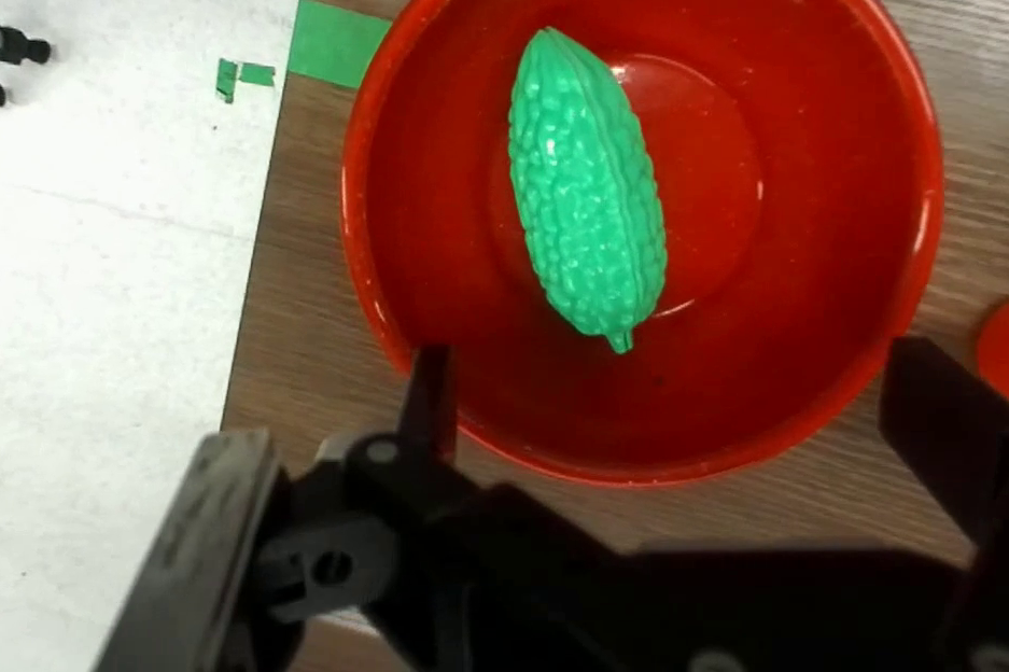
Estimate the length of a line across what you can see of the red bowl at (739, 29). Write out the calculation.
Real span ≈ 15.6 cm
Edges: (341, 190), (940, 190)
Span in pixels = 940 - 341 = 599 px
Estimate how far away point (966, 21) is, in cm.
24.5
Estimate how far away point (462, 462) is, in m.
0.294
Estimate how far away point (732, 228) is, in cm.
25.6
